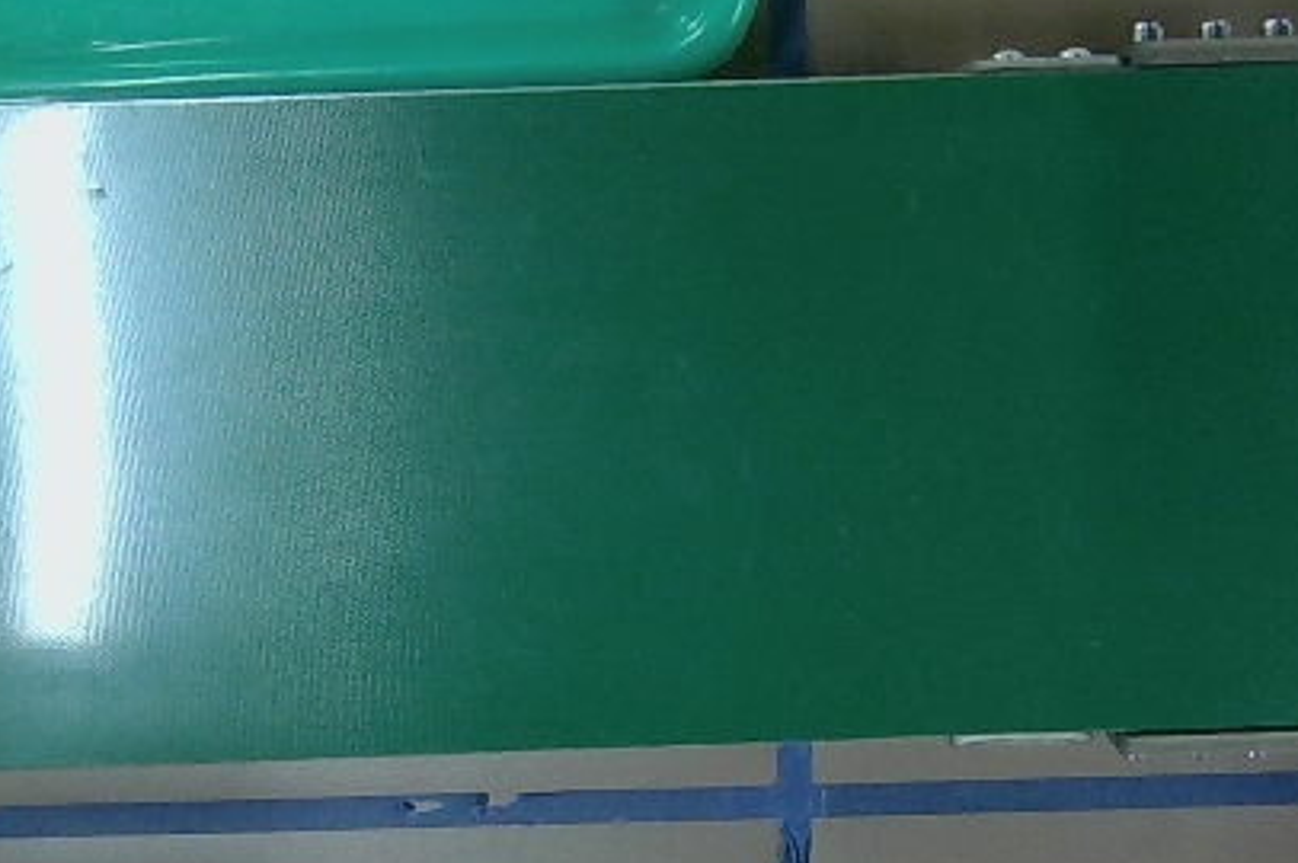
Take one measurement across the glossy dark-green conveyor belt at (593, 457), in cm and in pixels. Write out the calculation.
Actual size: about 14.7 cm
Edges: (582, 92), (603, 744)
Size in pixels = sqrt((603 - 582)^2 + (744 - 92)^2) = 652 px
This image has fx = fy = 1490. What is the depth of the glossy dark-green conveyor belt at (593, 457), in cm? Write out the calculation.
Depth = focal length * actual size / size in pixels = 1490 * 14.7 / 652 = 33.6 cm
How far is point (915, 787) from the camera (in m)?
0.423
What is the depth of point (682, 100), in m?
0.319
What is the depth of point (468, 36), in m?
0.375
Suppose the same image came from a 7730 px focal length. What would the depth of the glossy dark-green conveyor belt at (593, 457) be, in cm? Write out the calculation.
Depth = focal length * actual size / size in pixels = 7730 * 14.7 / 652 = 174.3 cm
